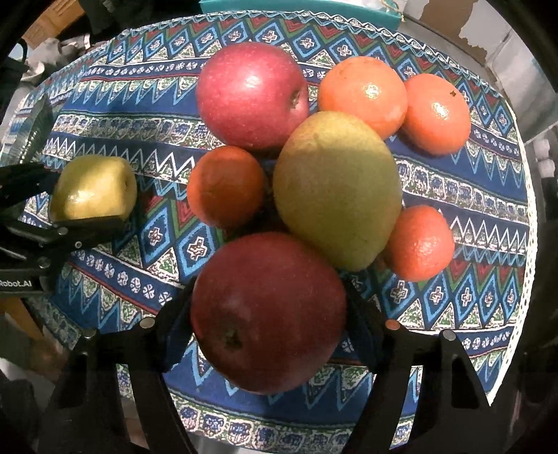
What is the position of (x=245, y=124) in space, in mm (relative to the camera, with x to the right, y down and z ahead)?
(-13, -53, 103)

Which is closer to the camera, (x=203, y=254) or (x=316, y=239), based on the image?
(x=316, y=239)

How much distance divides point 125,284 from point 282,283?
0.131 meters

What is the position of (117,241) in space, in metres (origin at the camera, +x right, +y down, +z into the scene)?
(-0.124, 0.013, 0.144)

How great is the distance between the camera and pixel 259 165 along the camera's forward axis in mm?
116

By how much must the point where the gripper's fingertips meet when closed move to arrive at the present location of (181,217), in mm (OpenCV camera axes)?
(-64, -42, 17)

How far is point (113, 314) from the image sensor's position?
0.414 feet

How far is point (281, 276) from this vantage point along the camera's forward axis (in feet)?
0.252

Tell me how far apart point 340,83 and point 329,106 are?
0.058 ft

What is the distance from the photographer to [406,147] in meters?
0.141

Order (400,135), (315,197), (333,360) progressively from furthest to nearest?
(400,135)
(333,360)
(315,197)

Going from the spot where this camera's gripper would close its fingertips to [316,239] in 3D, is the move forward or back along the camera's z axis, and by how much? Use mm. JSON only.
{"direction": "back", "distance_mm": 34}

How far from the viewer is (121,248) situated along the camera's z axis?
142 millimetres

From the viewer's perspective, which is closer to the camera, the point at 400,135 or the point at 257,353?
the point at 257,353

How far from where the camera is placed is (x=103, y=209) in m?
0.109

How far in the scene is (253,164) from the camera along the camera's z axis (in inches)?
4.38

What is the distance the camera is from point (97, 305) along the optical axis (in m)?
0.128

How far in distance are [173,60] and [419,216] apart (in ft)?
0.856

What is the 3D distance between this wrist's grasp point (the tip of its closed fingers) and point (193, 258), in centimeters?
5.6

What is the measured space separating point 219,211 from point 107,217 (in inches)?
3.11

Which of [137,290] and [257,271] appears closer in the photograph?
[257,271]

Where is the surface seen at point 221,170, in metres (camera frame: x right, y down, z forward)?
(-0.025, -0.028, 0.106)

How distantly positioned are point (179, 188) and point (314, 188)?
106 millimetres

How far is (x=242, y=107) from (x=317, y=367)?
126mm

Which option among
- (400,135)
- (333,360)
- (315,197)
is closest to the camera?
(315,197)

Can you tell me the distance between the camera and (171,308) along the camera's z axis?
8.2 cm

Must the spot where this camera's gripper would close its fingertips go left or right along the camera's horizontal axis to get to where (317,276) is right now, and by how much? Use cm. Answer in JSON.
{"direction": "right", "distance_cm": 1.8}
